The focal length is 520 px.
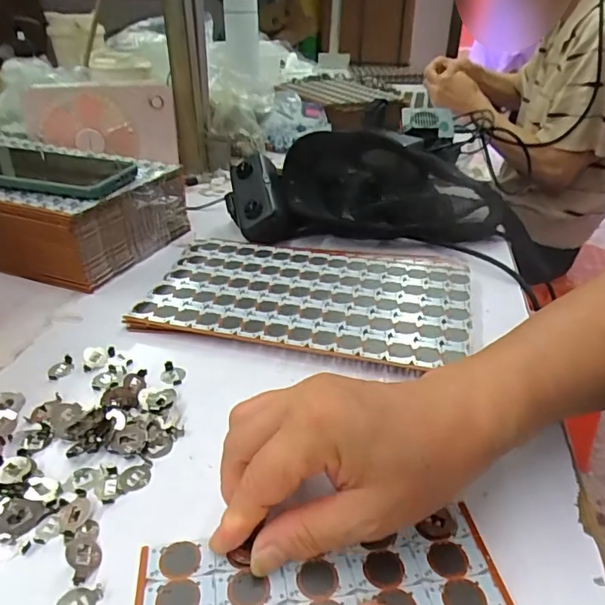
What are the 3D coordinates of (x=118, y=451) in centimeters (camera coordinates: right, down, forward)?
(-10.4, 8.4, 29.2)

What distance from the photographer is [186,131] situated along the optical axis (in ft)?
2.361

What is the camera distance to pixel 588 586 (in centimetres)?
22.9

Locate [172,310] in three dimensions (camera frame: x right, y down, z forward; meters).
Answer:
(-0.102, 0.006, 0.407)

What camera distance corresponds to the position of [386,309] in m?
0.408

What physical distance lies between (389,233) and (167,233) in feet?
0.745

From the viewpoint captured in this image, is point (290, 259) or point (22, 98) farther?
point (22, 98)

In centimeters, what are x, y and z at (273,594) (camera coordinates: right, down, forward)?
(-1.3, 12.6, 22.3)

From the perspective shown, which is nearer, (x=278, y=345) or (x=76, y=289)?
(x=278, y=345)

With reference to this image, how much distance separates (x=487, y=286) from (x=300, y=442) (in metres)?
0.310

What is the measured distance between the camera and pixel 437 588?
0.740 feet

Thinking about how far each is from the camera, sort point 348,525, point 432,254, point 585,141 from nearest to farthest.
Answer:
point 348,525 < point 432,254 < point 585,141

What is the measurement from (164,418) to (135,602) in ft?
0.360

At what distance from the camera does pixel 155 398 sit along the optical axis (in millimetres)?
323

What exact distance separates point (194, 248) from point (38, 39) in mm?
617

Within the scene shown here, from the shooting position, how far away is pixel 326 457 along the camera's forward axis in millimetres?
216

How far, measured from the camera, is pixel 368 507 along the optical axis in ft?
0.700

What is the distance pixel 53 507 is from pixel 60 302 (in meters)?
0.217

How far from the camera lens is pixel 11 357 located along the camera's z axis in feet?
1.210

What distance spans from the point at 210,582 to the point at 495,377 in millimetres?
164

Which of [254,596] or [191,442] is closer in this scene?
[254,596]

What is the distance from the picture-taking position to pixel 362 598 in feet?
0.730

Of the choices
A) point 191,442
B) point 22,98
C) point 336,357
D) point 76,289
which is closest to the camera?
point 191,442
